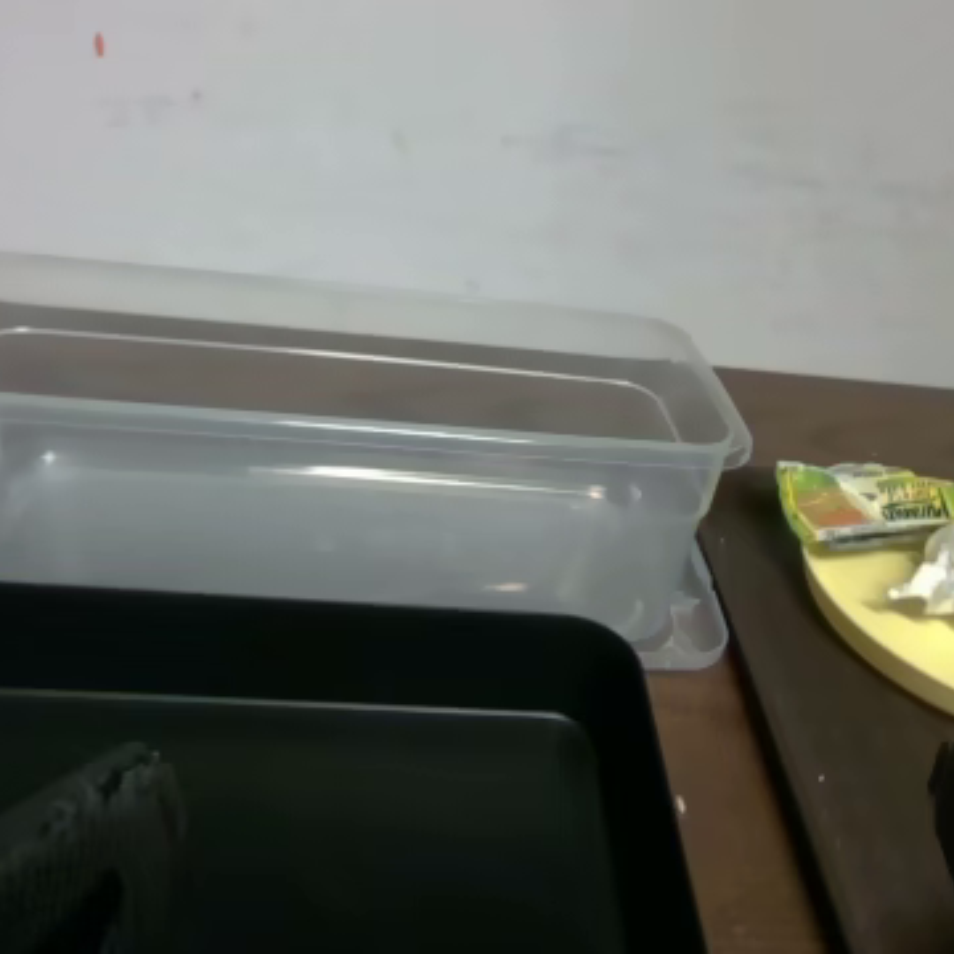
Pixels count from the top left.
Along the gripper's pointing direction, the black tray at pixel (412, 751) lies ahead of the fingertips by 16 cm.
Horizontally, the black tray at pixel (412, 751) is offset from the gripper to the left.
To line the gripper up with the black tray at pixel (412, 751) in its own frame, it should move 5 cm left and 15 cm down.
